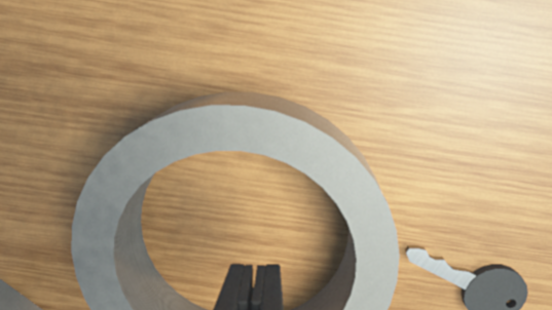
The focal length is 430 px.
Q: In this picture, how far from the camera is the key seen at (478, 285)? [centimeters] Number only.
A: 15.4
Q: Which is nearer to us in this shot, the spot at pixel (12, 117) or the spot at pixel (345, 164)?
A: spot at pixel (345, 164)
Q: Between the key seen at (478, 285) and the spot at pixel (94, 107), how far is it? [centimeters] Number only.
A: 15.0
